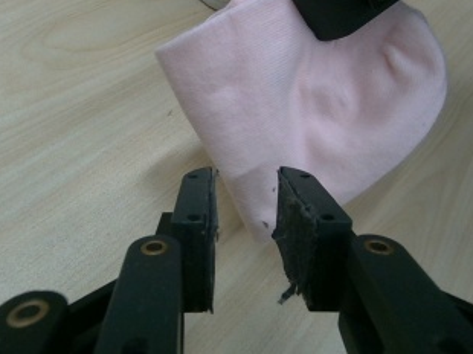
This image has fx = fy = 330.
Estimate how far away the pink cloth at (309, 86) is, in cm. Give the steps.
True span: about 9.4 cm
Endpoints: (203, 144), (426, 24)
Apparent span = sqrt((426 - 203)^2 + (144 - 24)^2) = 253 px
Distance from the camera = focal length * true span / apparent span = 330 * 9.4 / 253 = 12.3 cm
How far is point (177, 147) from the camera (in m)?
0.160
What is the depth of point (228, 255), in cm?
14.2
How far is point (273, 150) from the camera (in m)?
0.120
